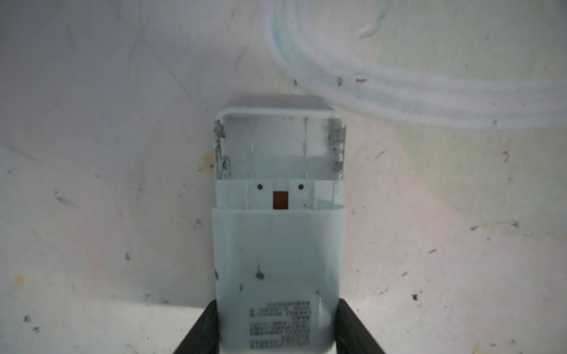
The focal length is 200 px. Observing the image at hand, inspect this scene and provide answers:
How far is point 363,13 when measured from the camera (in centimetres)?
7.9

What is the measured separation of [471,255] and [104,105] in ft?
0.61

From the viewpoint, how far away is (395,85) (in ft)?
0.28

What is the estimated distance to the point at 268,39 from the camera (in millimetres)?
80

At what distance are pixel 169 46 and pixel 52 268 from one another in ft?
0.36

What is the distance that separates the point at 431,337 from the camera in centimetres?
11.2

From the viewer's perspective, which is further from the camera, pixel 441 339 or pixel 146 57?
pixel 441 339

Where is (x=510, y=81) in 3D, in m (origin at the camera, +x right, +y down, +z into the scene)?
(0.102, -0.046, 0.087)

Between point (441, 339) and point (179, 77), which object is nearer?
point (179, 77)

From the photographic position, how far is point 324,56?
0.08 metres

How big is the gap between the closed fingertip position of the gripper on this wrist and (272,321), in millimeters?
16

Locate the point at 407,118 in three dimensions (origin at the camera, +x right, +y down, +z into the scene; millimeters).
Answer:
(58, -31, 88)

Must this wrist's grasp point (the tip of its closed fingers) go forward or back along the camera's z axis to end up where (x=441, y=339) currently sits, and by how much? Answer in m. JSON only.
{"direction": "forward", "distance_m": 0.019}

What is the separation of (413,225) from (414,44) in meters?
0.07

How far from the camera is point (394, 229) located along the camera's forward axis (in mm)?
98

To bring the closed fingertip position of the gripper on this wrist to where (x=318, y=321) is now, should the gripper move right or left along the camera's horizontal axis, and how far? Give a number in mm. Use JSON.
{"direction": "right", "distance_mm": 18}

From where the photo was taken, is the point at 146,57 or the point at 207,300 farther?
the point at 207,300

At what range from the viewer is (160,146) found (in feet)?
0.28

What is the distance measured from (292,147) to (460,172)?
0.271 ft

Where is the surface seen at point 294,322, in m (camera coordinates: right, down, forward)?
(0.007, 0.048, 0.079)

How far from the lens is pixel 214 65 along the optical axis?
8.1 cm

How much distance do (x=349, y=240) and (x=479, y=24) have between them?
0.10 metres

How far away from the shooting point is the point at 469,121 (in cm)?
8.9

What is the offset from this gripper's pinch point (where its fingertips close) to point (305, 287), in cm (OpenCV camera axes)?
(1.2, -1.6, -1.6)

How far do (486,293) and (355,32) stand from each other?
14.1 centimetres
